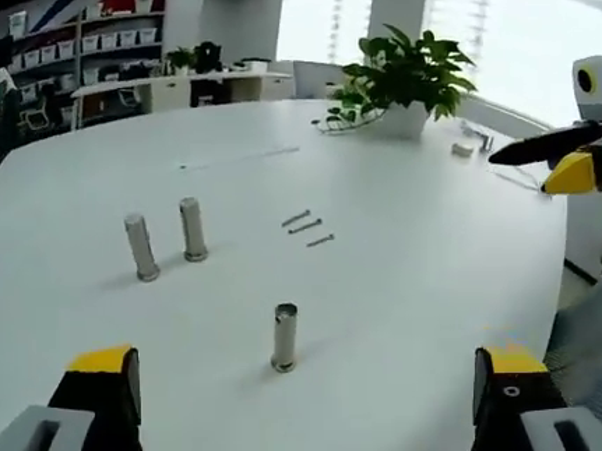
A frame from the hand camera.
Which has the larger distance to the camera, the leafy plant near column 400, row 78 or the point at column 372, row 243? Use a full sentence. Of the leafy plant near column 400, row 78 and the point at column 372, row 243, the camera is farther from the leafy plant near column 400, row 78.
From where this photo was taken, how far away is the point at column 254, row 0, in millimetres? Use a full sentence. The point at column 254, row 0 lies at roughly 3934 mm from the camera.
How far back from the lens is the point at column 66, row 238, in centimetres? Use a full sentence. In camera coordinates, the point at column 66, row 238 has a depth of 29.3 cm.
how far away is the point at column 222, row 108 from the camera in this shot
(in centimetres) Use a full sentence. The distance from the camera to the point at column 222, row 108 is 99.7 cm.
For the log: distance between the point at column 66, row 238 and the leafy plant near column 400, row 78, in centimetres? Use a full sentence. The point at column 66, row 238 and the leafy plant near column 400, row 78 sit about 85.6 cm from each other.
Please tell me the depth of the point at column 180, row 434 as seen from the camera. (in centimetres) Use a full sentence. From the viewpoint of this photo, the point at column 180, row 434 is 14.5 cm away.
